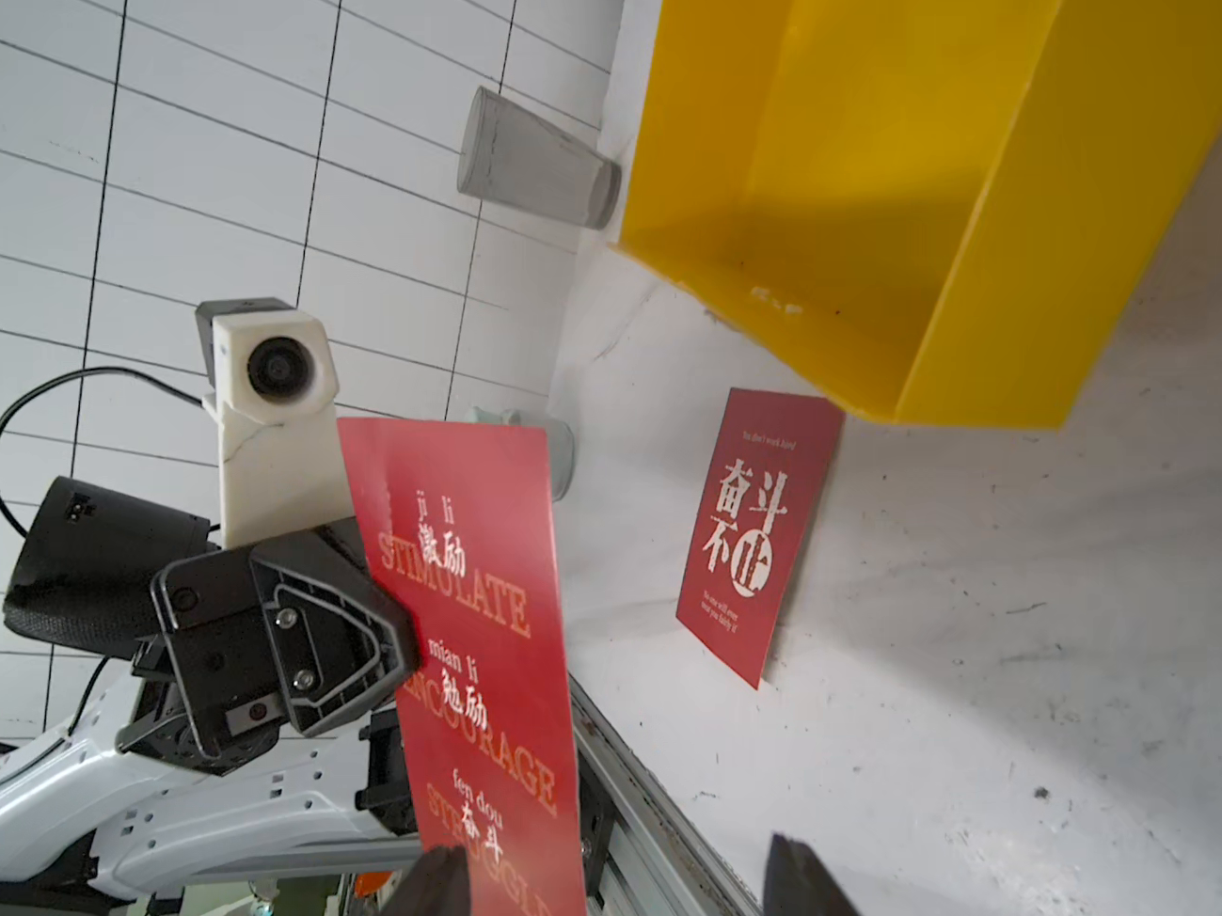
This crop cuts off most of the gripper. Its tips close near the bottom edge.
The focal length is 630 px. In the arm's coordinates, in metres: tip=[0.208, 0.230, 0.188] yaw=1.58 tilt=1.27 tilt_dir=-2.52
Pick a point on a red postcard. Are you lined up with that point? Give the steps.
Red postcard: pixel (776, 442)
Where the gripper would land if lowered vertically: (1187, 866)
Gap right in the image ≈ -0.125 m
Gap up in the image ≈ 0.189 m
Image right, in the arm's axes = (cos(yaw), sin(yaw)) = (cos(1.58), sin(1.58)) = (-0.009, 1.000)
Image up, in the arm's axes = (-sin(yaw), cos(yaw)) = (-1.000, -0.009)
Move = gap right · image right + gap up · image up = -0.125 · (-0.009, 1.000) + 0.189 · (-1.000, -0.009) = (-0.188, -0.127) m
New position = tip + move = (0.208, 0.230) + (-0.188, -0.127) = (0.020, 0.103) m
Length of the move = √((-0.188)² + (-0.127)²) = 0.227 m
Lined up (within 0.02 m)? 0.227 ≥ 0.02, so no
